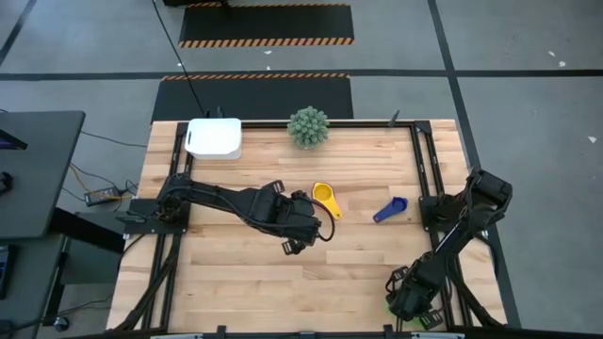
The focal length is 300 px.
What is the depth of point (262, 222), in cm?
57.3
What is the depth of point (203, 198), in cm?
60.3
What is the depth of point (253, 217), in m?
0.559
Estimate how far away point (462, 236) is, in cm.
66.3
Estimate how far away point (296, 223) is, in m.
0.602
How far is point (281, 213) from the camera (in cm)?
60.9
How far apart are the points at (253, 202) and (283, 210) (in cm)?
6.9
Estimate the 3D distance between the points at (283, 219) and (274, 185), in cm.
16.3
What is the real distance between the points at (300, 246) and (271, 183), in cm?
16.9
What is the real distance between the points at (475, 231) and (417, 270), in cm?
16.6
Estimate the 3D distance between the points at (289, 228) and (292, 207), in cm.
9.6
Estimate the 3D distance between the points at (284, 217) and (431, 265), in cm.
38.3
